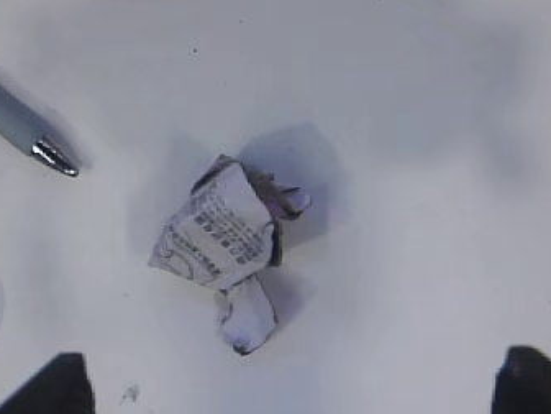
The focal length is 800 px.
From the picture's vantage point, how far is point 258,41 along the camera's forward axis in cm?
27.1

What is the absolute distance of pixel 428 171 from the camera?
26.7 centimetres

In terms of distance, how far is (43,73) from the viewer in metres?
0.285

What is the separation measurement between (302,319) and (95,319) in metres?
0.075

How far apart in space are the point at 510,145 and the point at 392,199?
42 millimetres

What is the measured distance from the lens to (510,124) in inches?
10.26

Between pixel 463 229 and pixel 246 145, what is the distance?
0.078 metres

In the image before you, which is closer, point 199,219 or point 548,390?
point 548,390

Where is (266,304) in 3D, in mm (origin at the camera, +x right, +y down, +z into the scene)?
(-3, 33, 272)

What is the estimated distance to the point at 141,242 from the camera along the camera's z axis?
0.285 m

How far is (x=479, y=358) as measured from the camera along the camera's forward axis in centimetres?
27.0

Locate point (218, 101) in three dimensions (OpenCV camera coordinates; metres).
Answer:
(-0.019, -0.036, 0.276)

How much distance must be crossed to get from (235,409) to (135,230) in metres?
0.073

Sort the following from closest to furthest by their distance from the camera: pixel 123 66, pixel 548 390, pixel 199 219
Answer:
pixel 548 390 → pixel 199 219 → pixel 123 66

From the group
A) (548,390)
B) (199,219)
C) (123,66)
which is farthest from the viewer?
(123,66)

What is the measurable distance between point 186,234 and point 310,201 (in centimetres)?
4.2

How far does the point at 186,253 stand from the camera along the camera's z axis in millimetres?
265

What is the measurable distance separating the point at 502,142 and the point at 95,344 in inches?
6.25

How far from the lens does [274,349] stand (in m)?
0.282

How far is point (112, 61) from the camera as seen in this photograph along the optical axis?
0.280m

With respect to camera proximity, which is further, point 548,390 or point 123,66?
point 123,66

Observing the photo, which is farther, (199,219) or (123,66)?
(123,66)

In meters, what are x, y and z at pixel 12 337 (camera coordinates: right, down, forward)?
(-0.096, 0.047, 0.297)
